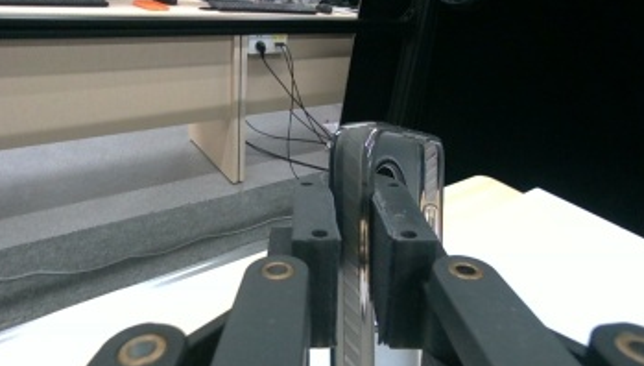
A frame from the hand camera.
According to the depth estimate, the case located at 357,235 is 10 cm from the camera.
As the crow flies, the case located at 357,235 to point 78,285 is 142 cm.
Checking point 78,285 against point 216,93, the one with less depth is point 78,285.
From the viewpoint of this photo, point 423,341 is 8 cm away.
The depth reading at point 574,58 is 109 cm.
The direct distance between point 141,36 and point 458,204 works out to 79 cm.
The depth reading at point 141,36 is 92 cm.
